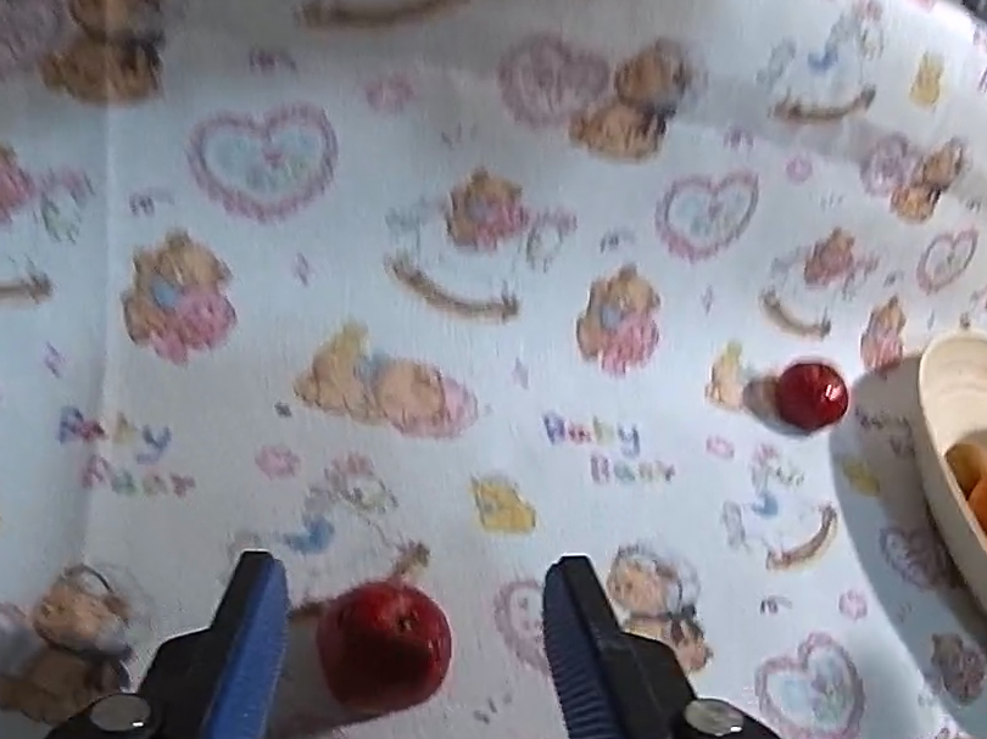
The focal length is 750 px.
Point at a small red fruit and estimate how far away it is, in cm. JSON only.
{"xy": [386, 634], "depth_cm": 13.3}
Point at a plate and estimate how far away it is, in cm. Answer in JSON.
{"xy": [982, 387], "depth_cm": 25.4}
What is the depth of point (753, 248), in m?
0.22
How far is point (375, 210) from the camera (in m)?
0.19
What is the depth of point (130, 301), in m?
0.19
